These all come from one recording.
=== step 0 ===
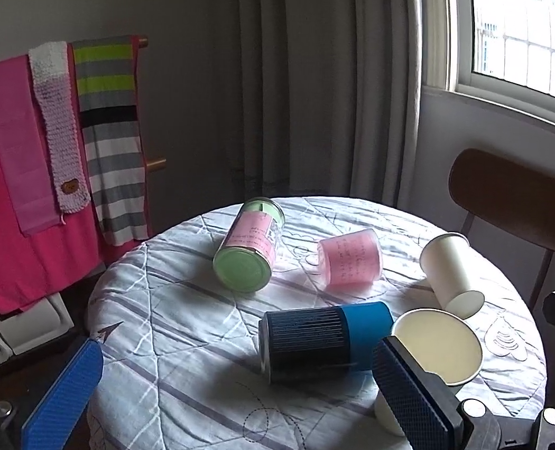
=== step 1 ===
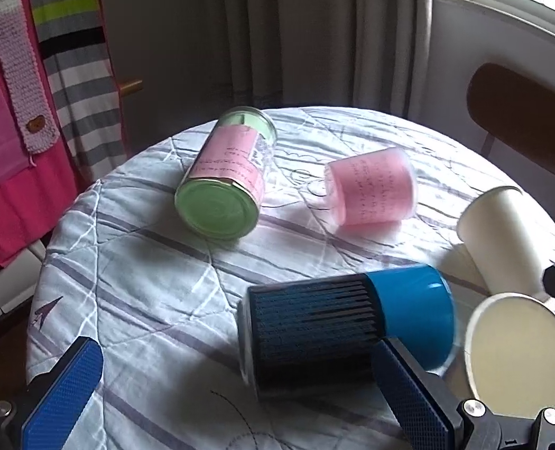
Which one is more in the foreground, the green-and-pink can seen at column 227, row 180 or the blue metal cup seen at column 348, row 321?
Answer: The blue metal cup.
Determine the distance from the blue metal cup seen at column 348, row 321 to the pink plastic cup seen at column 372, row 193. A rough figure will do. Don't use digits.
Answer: Thirteen centimetres.
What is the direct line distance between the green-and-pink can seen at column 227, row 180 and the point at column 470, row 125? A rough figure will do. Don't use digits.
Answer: Eighty centimetres.
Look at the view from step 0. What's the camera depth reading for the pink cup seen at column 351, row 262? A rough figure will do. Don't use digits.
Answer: Thirty-six centimetres.
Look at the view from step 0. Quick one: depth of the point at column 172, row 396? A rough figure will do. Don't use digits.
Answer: Twenty-three centimetres.
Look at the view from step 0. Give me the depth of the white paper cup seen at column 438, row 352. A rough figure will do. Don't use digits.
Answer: Twenty centimetres.
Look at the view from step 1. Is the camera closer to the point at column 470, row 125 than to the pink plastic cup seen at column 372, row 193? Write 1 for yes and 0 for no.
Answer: 0
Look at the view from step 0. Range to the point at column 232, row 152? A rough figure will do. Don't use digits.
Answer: One hundred forty-five centimetres.
